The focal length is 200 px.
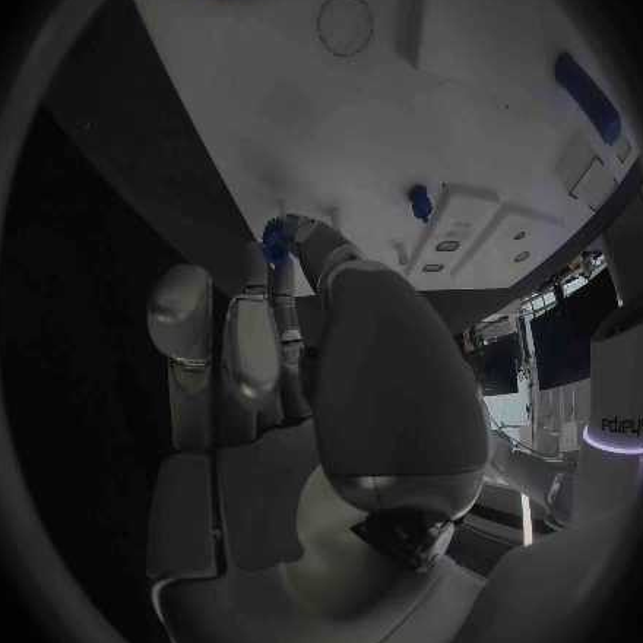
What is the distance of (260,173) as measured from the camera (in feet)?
0.358

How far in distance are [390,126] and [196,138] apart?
0.371ft

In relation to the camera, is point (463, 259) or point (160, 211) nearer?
point (160, 211)

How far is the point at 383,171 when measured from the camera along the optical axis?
0.110 m

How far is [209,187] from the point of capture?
0.115 m

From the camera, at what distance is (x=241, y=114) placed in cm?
7.5

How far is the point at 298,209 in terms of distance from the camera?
0.456 ft

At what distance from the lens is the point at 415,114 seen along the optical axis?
0.075 meters

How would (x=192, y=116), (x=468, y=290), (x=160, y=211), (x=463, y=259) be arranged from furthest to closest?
1. (x=468, y=290)
2. (x=463, y=259)
3. (x=160, y=211)
4. (x=192, y=116)

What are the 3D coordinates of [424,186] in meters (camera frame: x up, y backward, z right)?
(0.077, -0.117, 0.075)

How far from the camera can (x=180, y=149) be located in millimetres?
85

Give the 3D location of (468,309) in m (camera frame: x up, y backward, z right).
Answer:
(0.018, -0.348, 0.310)

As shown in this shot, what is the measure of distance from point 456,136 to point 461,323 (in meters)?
0.482

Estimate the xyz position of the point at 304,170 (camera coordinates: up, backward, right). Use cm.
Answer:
(7.7, -11.0, -1.0)

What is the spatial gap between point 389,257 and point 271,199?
5.12 inches

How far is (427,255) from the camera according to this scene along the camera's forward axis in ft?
0.579

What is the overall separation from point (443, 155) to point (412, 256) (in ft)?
0.339

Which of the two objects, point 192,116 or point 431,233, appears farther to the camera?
point 431,233

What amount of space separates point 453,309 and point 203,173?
0.429 meters

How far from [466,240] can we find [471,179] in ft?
0.209

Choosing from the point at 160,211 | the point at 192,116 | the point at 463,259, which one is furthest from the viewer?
the point at 463,259

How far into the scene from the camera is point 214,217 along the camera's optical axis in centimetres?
14.1

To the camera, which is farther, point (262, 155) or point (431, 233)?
point (431, 233)
